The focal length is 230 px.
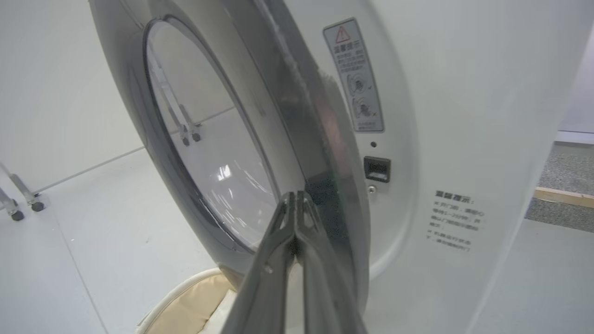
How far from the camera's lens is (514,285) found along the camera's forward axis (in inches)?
22.37

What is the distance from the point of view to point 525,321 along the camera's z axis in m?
0.49

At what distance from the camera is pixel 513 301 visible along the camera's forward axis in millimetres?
535
